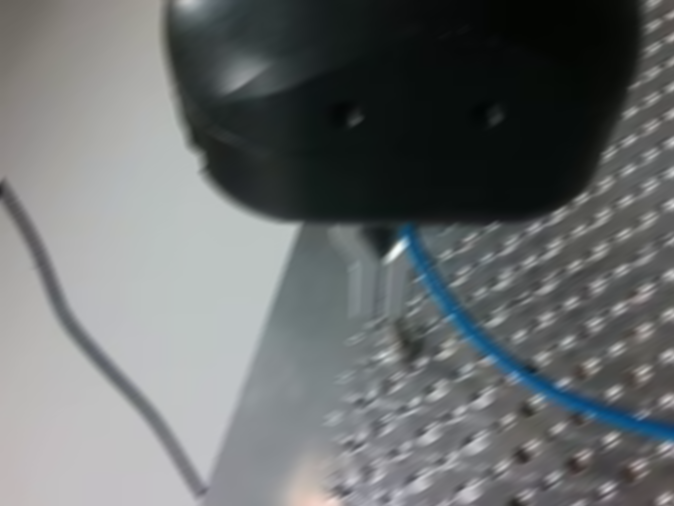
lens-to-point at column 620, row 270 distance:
29.5 cm.
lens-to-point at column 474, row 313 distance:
29.9 cm.
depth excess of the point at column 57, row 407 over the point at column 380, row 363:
85.7 cm.
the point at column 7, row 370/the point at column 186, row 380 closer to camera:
The point at column 186, row 380.
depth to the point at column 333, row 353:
30.5 cm.
